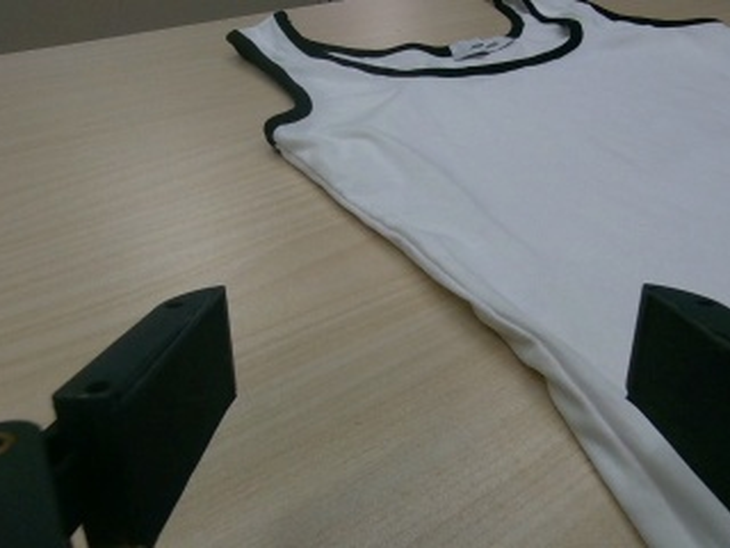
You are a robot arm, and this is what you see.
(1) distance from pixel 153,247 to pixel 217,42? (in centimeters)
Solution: Approximately 26.2 cm.
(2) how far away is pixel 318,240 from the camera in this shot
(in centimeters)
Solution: Approximately 20.0 cm.
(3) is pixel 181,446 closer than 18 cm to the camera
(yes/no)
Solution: Yes.
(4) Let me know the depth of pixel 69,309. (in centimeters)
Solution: Approximately 17.7 cm.
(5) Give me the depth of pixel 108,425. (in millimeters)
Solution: Approximately 62 mm.
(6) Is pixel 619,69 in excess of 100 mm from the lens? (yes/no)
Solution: Yes.
